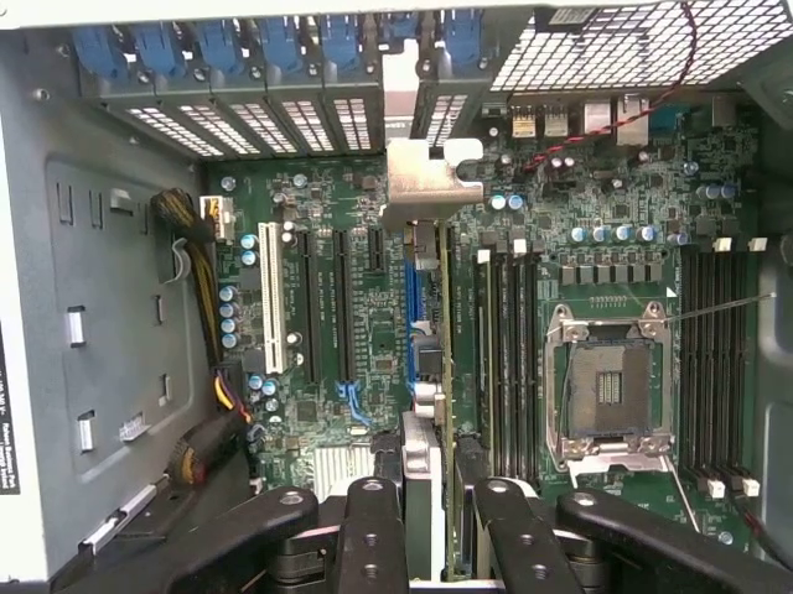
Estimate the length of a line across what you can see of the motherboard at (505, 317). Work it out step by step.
Physical size: about 31.6 cm
Opposite edges: (221, 305), (752, 328)
Size in the image = sqrt((752 - 221)^2 + (328 - 305)^2) = 531 px
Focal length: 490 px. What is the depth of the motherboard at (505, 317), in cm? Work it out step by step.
Depth = focal length * physical size / size in the image = 490 * 31.6 / 531 = 29.2 cm
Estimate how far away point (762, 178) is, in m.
0.279
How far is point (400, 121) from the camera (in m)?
0.224
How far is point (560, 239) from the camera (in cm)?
28.6
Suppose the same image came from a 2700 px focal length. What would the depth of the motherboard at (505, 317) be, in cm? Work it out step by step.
Depth = focal length * physical size / size in the image = 2700 * 31.6 / 531 = 160.7 cm
